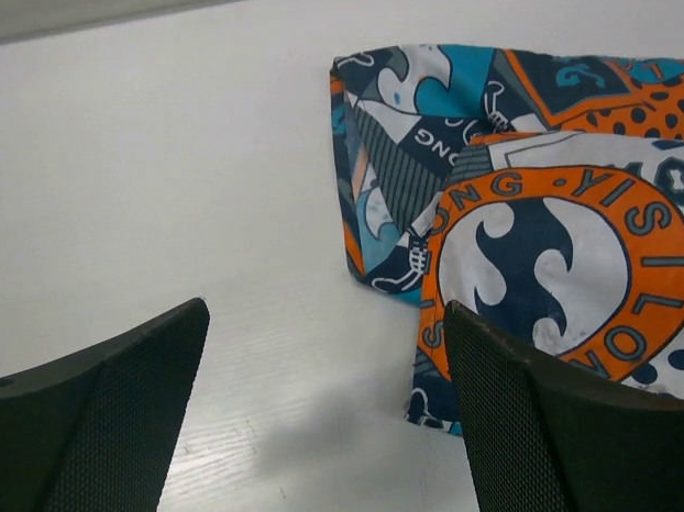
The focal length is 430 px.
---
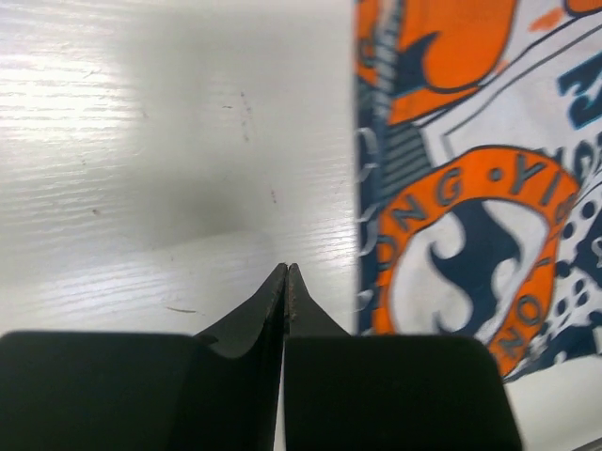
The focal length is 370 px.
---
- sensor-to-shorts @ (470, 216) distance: 21.2 cm.
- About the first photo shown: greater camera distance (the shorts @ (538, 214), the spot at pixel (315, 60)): The spot at pixel (315, 60).
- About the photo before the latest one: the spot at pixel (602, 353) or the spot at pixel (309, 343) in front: The spot at pixel (602, 353).
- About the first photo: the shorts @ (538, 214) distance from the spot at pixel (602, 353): 8.5 cm.
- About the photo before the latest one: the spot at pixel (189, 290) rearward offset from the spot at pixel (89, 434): 21.4 cm.
